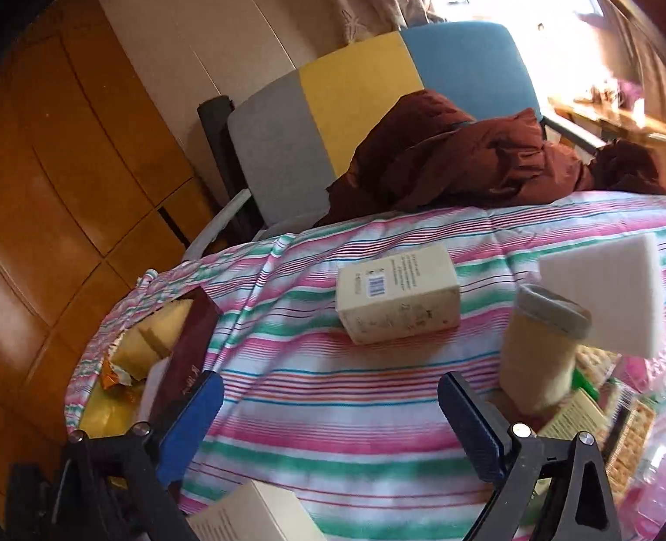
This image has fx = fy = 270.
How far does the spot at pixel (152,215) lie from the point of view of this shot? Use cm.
108.4 cm or so.
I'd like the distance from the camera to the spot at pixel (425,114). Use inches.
About 12.7 in.
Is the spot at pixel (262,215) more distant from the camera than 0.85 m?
Yes
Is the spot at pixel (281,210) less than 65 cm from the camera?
No
